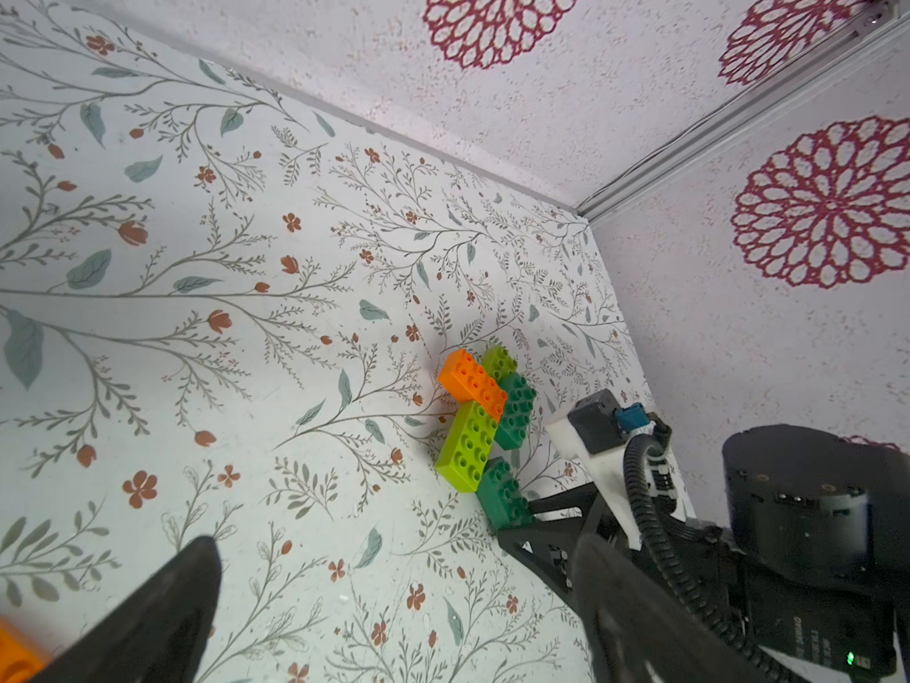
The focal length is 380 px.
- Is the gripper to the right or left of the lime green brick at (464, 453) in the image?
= left
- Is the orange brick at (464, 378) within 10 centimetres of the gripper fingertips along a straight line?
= no
